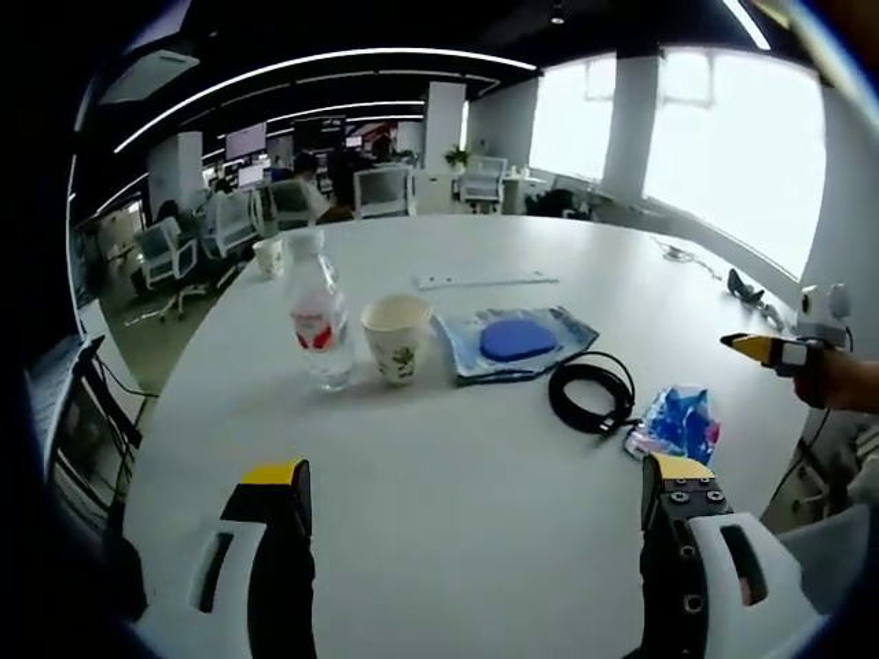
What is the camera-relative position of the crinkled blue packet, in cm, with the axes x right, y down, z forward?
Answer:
(23.6, 9.6, 25.7)
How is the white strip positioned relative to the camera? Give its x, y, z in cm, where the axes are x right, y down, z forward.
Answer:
(4.1, -11.2, 56.1)
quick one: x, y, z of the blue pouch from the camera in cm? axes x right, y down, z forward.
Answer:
(6.6, -0.2, 39.0)
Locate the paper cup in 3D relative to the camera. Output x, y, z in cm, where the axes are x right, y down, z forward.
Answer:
(-6.7, -0.1, 27.5)
